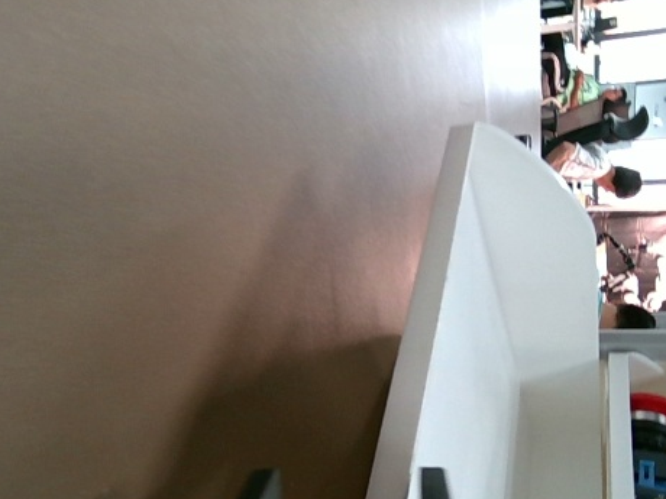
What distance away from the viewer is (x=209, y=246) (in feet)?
0.705

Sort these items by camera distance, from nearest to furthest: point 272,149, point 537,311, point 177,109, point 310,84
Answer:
point 177,109, point 272,149, point 310,84, point 537,311

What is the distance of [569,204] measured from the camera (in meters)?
0.299

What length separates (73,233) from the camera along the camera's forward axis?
6.37 inches

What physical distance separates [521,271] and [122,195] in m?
0.234

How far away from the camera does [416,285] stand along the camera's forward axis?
0.691 feet

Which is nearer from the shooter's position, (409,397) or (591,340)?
(409,397)

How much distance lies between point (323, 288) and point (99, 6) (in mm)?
167

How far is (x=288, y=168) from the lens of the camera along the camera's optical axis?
0.880ft

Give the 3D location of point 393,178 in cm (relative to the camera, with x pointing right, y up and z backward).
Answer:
(4.3, 5.0, -39.9)

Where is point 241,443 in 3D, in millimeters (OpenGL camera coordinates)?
(-37, -80, -229)

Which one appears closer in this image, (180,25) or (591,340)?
(180,25)

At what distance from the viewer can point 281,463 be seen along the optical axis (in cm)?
25.7

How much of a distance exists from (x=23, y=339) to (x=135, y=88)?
8.3 cm

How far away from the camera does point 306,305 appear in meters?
0.282

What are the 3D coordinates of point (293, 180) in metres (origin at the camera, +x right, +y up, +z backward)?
(-0.018, 0.033, -0.272)

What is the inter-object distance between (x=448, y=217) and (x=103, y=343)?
134mm

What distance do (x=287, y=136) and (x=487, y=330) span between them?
159 millimetres

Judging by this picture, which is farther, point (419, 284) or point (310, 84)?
point (310, 84)

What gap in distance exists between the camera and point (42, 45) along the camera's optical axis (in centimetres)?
15.6

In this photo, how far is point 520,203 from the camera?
297mm

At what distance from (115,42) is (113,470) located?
12.9 cm

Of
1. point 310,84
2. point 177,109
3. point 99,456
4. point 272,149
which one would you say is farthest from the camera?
point 310,84
